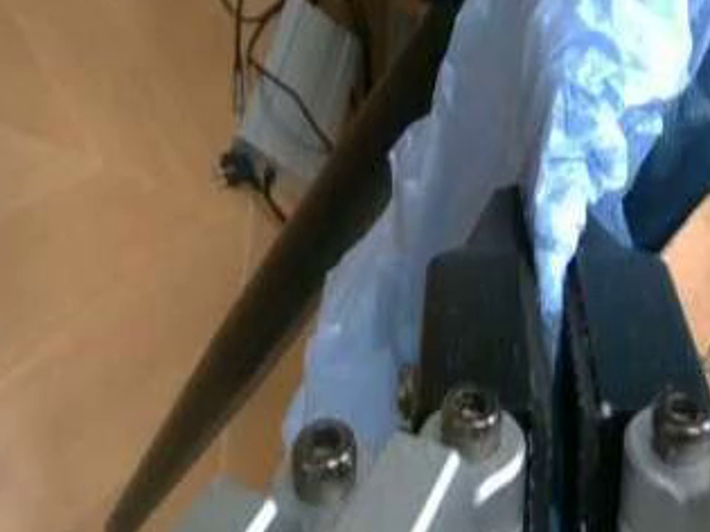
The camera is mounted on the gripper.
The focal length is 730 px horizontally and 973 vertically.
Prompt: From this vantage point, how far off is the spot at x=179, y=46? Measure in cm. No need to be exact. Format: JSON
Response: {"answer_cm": 112}

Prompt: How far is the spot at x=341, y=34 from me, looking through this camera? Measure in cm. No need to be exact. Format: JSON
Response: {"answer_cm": 121}

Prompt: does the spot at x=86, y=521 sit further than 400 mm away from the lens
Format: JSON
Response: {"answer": true}

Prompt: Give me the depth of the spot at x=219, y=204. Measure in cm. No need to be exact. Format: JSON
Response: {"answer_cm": 105}

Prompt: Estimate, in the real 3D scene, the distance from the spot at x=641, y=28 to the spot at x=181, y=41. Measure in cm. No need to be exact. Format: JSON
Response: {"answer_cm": 106}

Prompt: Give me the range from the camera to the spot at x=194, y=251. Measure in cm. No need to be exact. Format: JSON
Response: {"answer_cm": 101}

